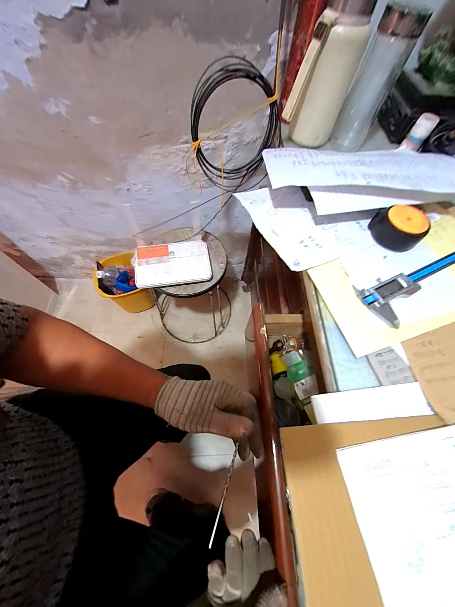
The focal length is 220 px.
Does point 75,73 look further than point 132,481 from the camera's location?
No

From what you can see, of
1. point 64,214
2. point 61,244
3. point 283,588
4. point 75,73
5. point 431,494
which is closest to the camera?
point 431,494

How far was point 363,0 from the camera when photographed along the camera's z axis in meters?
0.304

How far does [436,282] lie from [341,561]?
0.339 meters

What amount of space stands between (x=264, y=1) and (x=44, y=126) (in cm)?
54.9

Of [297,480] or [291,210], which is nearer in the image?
[297,480]

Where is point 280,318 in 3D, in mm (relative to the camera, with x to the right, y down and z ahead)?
(94, 27, 397)

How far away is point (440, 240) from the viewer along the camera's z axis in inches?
13.59

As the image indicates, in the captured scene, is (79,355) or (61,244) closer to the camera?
(79,355)

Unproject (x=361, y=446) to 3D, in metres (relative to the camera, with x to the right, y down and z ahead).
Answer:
(0.132, 0.140, 0.217)

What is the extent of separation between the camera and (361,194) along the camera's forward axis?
0.335 metres

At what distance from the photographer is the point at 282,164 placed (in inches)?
14.96

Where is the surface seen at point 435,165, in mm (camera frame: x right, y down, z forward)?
(347, -232, 368)

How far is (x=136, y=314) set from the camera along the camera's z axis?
1069 mm

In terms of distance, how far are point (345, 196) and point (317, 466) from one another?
357 mm

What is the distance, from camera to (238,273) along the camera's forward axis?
1.130 metres

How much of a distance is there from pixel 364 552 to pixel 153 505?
30.57 inches

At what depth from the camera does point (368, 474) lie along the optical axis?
0.206 metres

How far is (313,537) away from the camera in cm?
18.8

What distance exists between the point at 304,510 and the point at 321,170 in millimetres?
434

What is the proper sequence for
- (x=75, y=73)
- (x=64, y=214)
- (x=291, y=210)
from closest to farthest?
(x=291, y=210) < (x=75, y=73) < (x=64, y=214)

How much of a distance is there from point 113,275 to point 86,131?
1.749ft

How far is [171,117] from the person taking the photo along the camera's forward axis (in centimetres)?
54.2
